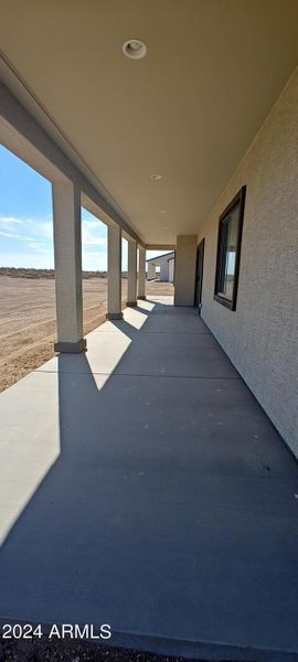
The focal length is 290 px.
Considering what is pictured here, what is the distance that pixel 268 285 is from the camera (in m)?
2.69

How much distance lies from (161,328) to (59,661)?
5986mm

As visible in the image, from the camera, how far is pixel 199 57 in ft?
7.00

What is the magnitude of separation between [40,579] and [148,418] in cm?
147

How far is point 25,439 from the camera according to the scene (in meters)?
2.23

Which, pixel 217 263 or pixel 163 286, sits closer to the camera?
pixel 217 263

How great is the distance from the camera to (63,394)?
3.07 metres

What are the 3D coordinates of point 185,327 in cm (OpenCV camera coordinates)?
(89, -9, 696)

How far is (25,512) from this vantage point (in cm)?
157

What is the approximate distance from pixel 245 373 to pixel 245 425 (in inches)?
38.8

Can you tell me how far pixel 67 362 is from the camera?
4.12m

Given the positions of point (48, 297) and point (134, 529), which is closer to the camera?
point (134, 529)

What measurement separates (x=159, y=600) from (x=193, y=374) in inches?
106

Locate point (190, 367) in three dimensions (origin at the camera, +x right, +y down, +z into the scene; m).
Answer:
(0.57, 0.51, 3.99)

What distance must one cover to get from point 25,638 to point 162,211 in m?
7.22

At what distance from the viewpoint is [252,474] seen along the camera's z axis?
1896 millimetres

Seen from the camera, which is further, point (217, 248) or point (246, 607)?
point (217, 248)

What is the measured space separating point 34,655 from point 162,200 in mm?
6404

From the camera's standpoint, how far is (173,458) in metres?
2.04

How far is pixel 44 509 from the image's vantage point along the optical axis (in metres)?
1.59

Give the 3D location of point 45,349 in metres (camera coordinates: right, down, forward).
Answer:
(-1.72, 0.30, 4.81)

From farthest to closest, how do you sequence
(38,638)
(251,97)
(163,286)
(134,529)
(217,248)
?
(163,286), (217,248), (251,97), (134,529), (38,638)

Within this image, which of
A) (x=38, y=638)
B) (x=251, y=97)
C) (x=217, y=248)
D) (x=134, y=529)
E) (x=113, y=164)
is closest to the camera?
(x=38, y=638)
